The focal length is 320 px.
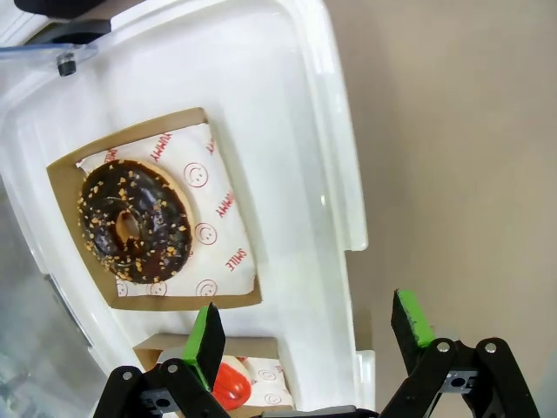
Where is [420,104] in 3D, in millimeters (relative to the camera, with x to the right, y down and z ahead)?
(99, -74, 185)

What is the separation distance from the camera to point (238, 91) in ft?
0.57

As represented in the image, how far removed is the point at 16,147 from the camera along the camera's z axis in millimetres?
208

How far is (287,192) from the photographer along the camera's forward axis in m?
0.20

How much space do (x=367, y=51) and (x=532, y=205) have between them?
0.644ft

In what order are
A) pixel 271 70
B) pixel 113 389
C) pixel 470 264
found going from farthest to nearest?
pixel 470 264
pixel 271 70
pixel 113 389

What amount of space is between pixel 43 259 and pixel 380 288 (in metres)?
0.32

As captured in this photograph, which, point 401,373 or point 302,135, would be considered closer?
point 302,135

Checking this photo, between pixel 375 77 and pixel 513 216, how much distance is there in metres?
0.17

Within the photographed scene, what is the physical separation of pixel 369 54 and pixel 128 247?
0.21 meters

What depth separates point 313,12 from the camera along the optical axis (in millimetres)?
150

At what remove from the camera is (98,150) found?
0.19 metres

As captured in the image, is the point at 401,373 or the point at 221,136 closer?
the point at 221,136

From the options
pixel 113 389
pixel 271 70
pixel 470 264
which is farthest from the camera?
pixel 470 264

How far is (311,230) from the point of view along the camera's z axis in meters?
0.21

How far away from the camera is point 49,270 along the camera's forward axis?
25.9cm

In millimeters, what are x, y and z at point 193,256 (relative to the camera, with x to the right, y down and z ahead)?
(-55, 29, 216)

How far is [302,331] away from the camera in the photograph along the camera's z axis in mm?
242

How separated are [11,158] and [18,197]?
0.120ft

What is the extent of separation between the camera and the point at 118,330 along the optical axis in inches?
10.93

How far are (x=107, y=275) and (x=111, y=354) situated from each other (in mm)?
130

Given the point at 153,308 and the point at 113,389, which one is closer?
the point at 113,389

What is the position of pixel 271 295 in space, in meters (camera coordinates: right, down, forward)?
(-0.001, 0.059, 0.229)
